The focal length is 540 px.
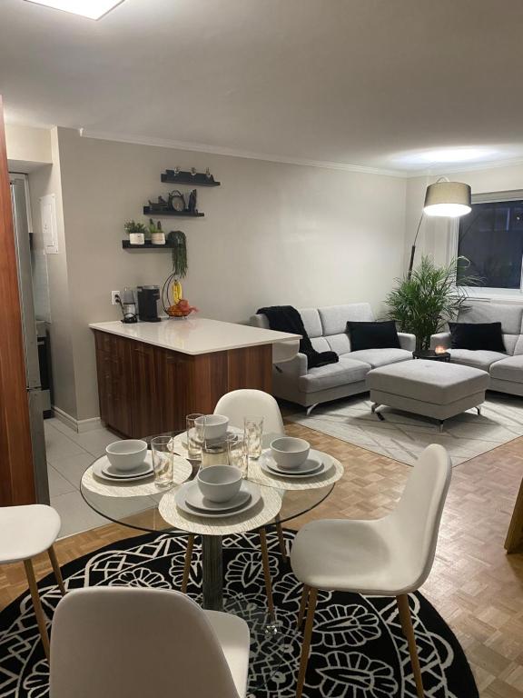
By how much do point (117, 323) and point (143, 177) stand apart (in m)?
1.24

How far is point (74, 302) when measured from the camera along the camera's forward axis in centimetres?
430

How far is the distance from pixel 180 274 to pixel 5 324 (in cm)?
231

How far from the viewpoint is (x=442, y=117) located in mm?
3885

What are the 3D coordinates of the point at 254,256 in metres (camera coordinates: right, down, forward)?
(-0.07, -0.92, 5.35)

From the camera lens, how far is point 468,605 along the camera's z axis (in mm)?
2281

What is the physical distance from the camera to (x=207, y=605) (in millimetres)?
1995

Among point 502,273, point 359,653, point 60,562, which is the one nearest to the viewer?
point 359,653

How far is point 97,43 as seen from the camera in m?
2.49

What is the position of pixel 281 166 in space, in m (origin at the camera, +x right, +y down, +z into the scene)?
(0.20, -1.84, 5.41)

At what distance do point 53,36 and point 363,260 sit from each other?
457cm

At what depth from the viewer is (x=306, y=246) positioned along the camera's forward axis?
5.79 metres

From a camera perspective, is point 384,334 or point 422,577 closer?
point 422,577

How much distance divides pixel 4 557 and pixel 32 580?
0.17 metres

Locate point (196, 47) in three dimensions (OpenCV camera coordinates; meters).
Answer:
(-0.31, -1.42, 2.54)

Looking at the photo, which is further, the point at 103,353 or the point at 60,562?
the point at 103,353

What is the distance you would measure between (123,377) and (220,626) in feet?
9.35

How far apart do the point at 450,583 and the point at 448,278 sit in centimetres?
466

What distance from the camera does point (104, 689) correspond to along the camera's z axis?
1.09m

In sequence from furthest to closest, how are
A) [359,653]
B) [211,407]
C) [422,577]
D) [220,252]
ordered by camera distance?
[220,252]
[211,407]
[359,653]
[422,577]

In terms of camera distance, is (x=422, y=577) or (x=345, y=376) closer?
(x=422, y=577)

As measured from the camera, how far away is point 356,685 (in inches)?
73.2

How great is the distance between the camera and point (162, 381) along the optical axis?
3.64 m
